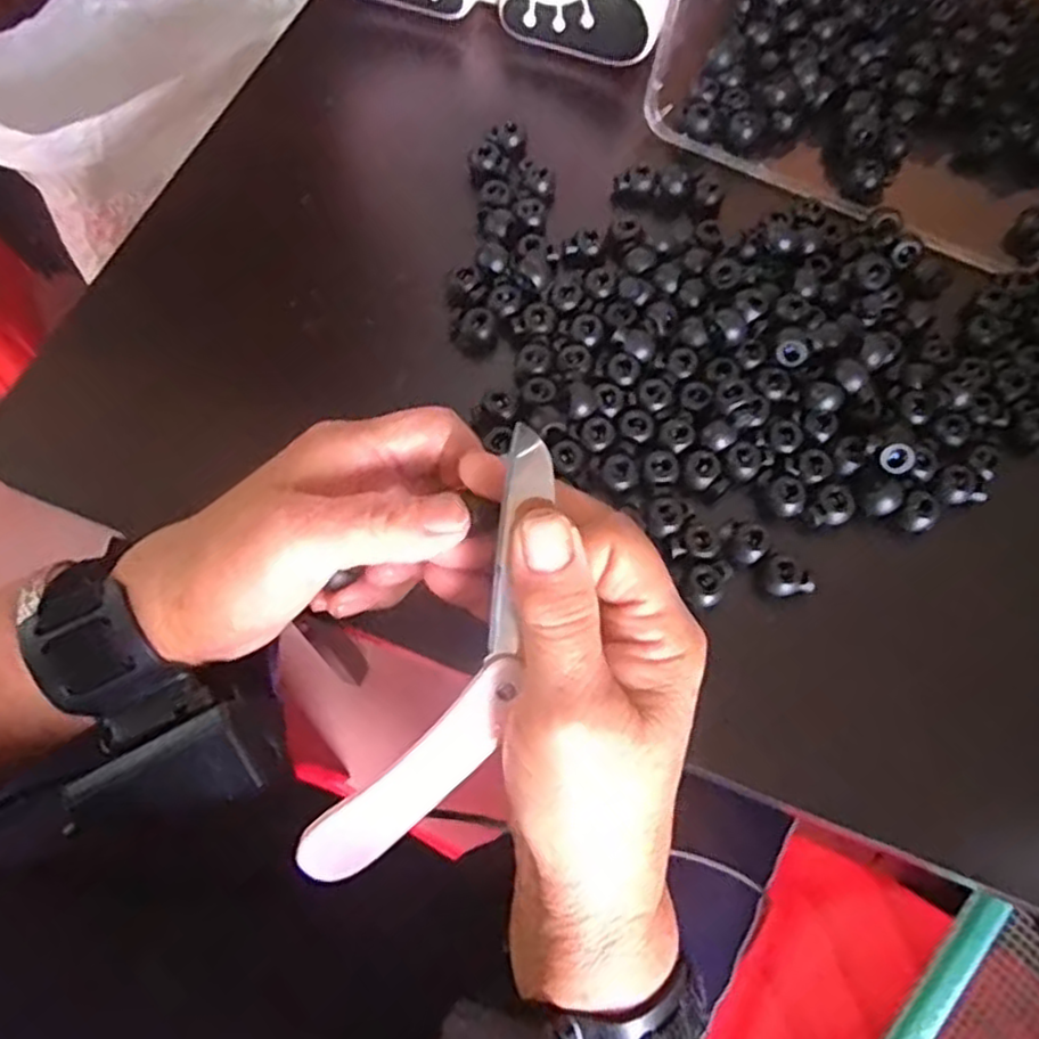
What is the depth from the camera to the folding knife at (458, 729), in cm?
24.3
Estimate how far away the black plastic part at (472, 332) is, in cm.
38.3
